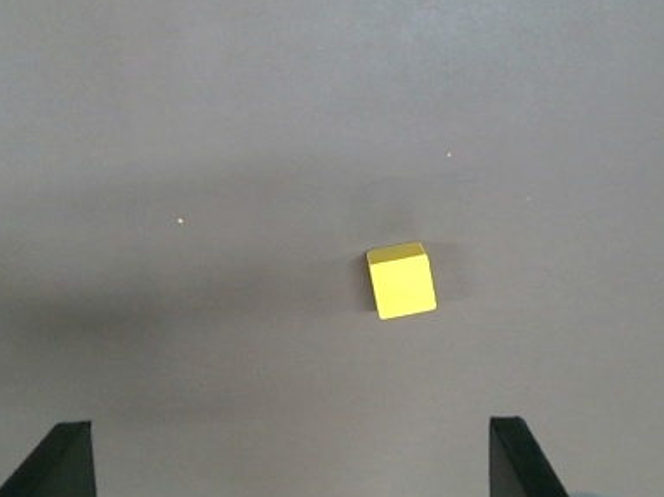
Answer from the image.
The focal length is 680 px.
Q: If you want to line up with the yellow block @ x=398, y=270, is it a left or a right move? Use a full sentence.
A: The yellow block @ x=398, y=270 is positioned to the gripper's right.
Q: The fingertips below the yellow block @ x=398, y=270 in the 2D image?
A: Yes.
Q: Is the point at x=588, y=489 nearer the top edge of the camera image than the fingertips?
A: No.
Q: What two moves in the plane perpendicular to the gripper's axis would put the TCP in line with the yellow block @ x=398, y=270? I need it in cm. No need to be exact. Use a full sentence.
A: The alignment correction needed for the yellow block @ x=398, y=270 in the gripper's own frame is 7 centimetres right and 6 centimetres down.
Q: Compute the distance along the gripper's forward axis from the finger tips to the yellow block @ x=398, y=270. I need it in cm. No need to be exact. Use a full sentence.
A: Only counting the approach direction, the yellow block @ x=398, y=270 is forward of the fingertip plane by 40 centimetres.
